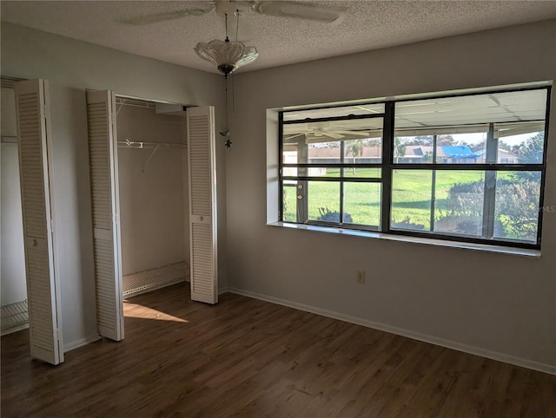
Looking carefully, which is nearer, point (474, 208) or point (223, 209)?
point (474, 208)

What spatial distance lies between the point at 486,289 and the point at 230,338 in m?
2.11

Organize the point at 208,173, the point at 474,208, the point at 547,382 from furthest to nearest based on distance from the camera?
the point at 208,173
the point at 474,208
the point at 547,382

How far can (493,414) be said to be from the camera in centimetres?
247

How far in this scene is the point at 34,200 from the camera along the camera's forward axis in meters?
2.94

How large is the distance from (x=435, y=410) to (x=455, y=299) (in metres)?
1.06

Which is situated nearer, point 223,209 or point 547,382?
point 547,382

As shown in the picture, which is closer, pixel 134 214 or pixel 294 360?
pixel 294 360

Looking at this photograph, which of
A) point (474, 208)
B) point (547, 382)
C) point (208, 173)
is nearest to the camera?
point (547, 382)

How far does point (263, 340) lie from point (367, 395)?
109 cm

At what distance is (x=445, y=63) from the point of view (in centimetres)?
323

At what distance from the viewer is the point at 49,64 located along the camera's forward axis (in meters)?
3.12

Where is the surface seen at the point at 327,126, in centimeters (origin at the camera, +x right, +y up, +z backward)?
(50, 85, -418)

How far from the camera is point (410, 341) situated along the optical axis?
347 cm

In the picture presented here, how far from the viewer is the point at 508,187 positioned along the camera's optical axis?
126 inches

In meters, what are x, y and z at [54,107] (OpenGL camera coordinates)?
(-1.72, 0.79, -3.15)

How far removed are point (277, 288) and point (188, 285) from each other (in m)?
1.24

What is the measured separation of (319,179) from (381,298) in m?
1.35

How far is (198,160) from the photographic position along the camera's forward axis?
4203mm

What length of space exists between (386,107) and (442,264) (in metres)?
1.49

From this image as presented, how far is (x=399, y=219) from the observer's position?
12.4ft

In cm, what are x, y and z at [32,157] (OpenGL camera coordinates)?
(-174, 37, -290)

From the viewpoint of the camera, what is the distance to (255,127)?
4.43 m
